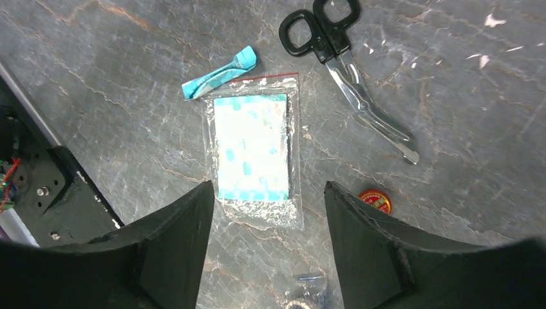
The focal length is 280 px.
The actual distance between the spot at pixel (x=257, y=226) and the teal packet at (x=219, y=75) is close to 13 centimetres.
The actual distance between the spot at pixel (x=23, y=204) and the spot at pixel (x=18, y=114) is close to 11 centimetres.
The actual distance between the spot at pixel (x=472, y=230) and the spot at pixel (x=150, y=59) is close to 30 centimetres.
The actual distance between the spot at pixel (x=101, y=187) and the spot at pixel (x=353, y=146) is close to 27 centimetres.
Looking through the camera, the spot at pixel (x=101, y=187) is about 30 centimetres away.
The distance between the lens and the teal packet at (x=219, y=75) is 23 centimetres.
